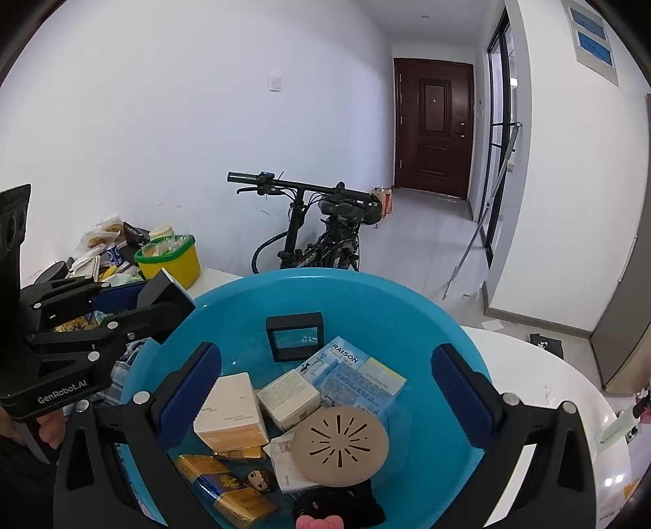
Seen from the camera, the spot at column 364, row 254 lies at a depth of 2.1 meters.
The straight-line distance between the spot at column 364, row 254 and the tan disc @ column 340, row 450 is 2.0 meters.
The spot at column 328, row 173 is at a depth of 1.7 meters.
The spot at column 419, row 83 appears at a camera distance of 2.7 meters.
